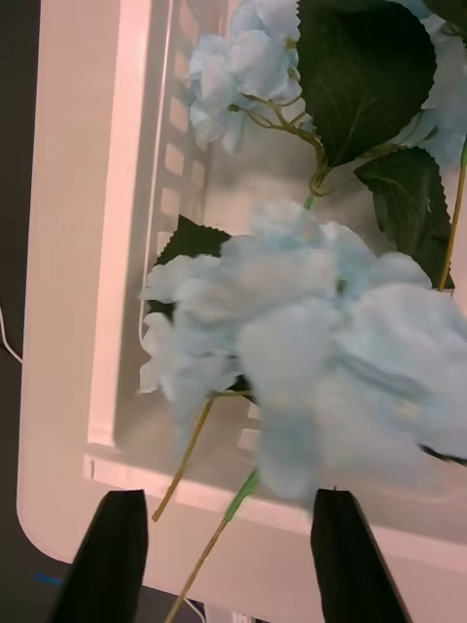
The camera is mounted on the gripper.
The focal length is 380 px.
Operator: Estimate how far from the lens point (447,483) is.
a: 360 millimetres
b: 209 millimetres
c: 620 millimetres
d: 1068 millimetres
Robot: b
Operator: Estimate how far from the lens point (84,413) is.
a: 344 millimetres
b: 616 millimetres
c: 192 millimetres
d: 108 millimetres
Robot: a
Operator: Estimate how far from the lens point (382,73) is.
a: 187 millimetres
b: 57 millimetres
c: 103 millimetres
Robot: a
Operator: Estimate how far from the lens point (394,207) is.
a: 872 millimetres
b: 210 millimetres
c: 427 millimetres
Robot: b
